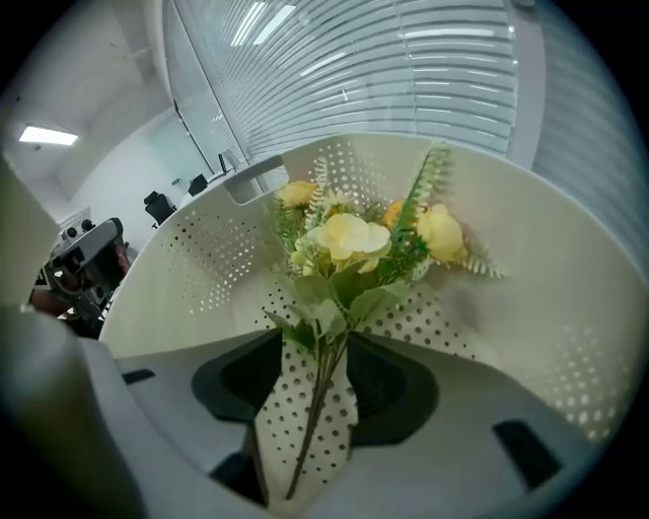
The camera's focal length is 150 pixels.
### Give me the depth of the spot at pixel (229, 280). Give it in inches. No need to be exact. Leave out the unit.
8

### Give me the depth of the spot at pixel (379, 140). Give it in inches. No need to be exact. Leave out the unit.
5

### distance from camera to the spot at pixel (190, 263) in inches? No need to be exact. Leave out the unit.
6

### From where the camera is, is the spot at pixel (381, 135) the more distant one compared to the spot at pixel (244, 299)? Answer yes or no.
No.

### What depth would a depth sensor at the camera report for the spot at pixel (327, 148) in inches? No need to be exact. Leave out the unit.
6

### Where along the depth axis is the spot at pixel (287, 190), counting from the camera in inches? No need to be exact. Leave out the unit.
7

